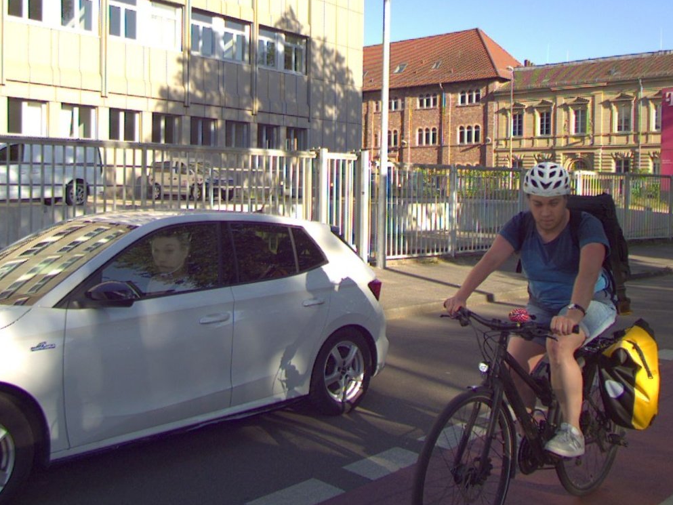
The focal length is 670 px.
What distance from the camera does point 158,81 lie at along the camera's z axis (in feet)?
101

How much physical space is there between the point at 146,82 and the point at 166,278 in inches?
1111

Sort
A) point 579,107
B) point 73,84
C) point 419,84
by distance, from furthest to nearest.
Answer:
point 419,84 > point 579,107 > point 73,84

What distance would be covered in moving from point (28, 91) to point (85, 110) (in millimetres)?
3727

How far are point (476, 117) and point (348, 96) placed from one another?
2522 cm

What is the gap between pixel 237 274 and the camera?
5.03 m

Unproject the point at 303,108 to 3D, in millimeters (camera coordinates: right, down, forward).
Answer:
(-2001, -8091, 38905)

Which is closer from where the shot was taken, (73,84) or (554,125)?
(73,84)

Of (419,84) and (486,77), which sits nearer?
(486,77)

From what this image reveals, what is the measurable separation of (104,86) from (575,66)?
4597cm

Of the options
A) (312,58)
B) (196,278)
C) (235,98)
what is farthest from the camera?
(312,58)

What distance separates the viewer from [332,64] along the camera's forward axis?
134 feet

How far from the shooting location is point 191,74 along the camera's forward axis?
3252 cm

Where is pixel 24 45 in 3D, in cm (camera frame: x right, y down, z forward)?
(-1271, -808, 2575)

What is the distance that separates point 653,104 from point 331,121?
93.5 ft

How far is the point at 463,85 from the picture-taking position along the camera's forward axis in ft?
212

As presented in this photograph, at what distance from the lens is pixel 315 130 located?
40.0 metres

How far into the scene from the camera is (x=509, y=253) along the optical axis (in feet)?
11.2

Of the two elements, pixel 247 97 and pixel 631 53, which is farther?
pixel 631 53

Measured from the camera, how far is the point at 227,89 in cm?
3440

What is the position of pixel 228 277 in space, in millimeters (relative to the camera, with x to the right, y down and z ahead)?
(-828, 184, 5080)

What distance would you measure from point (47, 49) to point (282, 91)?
47.3ft

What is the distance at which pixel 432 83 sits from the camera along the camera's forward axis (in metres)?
66.5
